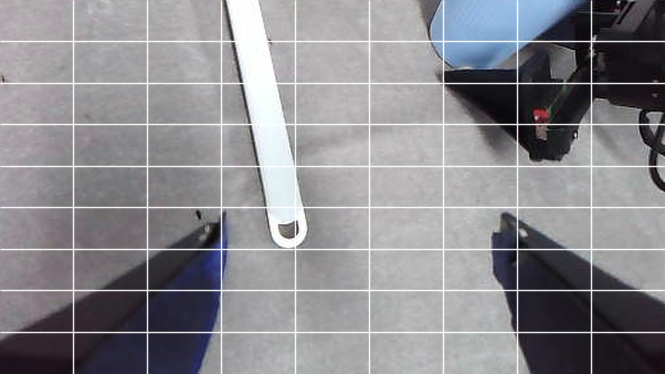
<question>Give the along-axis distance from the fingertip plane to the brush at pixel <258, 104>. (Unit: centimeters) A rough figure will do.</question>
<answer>19 cm.</answer>
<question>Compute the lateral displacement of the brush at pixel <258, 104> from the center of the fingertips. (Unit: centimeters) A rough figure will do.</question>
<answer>6 cm left.</answer>
